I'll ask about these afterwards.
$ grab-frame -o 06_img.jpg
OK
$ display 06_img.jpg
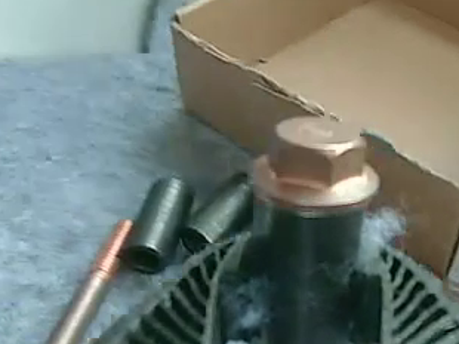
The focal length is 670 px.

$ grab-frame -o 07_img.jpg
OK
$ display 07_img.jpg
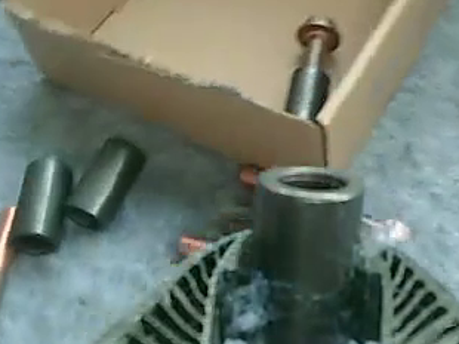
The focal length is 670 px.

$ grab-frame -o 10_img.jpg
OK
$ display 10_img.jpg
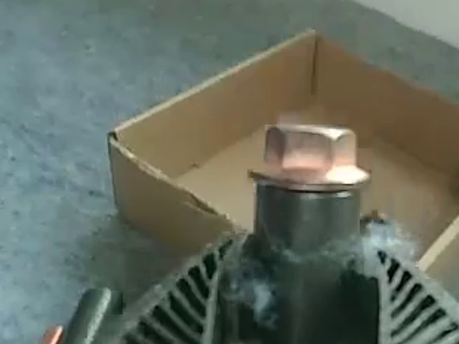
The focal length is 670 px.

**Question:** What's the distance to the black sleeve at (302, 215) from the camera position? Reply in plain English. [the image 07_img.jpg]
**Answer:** Its depth is about 4.0 inches.

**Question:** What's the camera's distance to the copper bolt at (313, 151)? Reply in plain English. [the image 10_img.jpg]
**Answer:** Around 4.1 inches.

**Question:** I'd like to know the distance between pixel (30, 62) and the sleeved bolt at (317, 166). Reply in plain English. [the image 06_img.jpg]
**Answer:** I get 11.3 inches.

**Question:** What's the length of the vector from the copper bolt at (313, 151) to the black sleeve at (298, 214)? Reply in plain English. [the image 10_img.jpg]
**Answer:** Close to 0.4 inches.

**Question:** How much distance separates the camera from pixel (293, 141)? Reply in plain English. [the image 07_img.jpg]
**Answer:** Around 9.7 inches.

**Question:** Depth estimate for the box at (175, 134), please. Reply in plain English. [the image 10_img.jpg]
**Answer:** Depth: 13.7 inches.

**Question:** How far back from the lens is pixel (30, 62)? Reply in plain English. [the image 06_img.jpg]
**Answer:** Around 14.0 inches.

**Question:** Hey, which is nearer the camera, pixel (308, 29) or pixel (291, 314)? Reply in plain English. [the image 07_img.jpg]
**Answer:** Pixel (291, 314), I think.

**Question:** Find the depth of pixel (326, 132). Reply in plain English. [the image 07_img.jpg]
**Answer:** About 9.1 inches.

